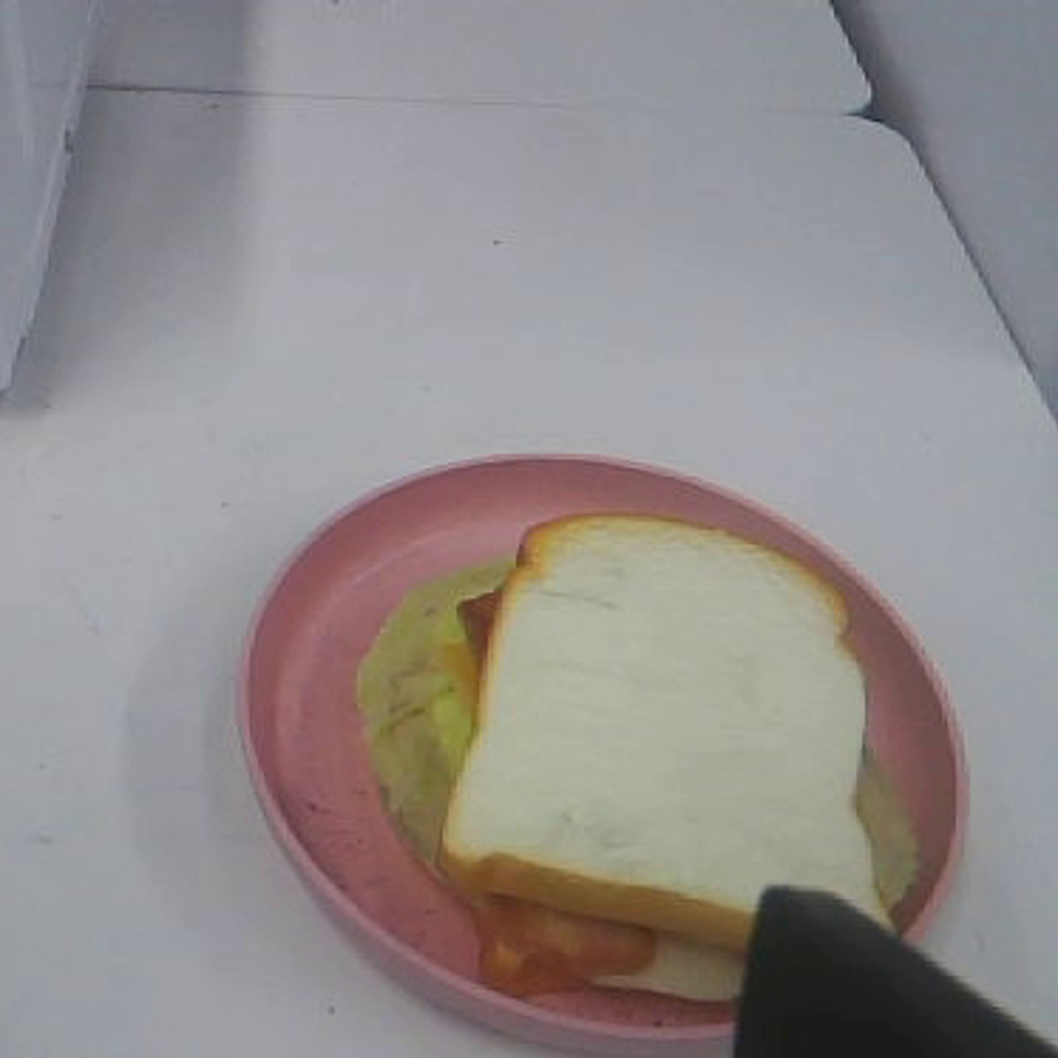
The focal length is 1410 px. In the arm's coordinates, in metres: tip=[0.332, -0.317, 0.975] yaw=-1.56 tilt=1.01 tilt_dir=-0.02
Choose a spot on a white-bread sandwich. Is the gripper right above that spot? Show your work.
White-bread sandwich: pixel (662, 744)
Spot straight below the gripper: below the image
Error right in the image ≈ 0.104 m
Error up in the image ≈ 0.155 m
Image right, in the arm's axes = (cos(yaw), sin(yaw)) = (cos(-1.56), sin(-1.56)) = (0.011, -1.000)
Image up, in the arm's axes = (-sin(yaw), cos(yaw)) = (1.000, 0.011)
Move = error right * image right + error up * image up = 0.104 * (0.011, -1.000) + 0.155 * (1.000, 0.011) = (0.156, -0.102) m
New position = tip + move = (0.332, -0.317) + (0.156, -0.102) = (0.488, -0.419) m
Distance to move = sqrt(0.156^2 + (-0.102)^2) = 0.186 m
Lined up (within 0.02 m)? 0.186 >= 0.02, so no
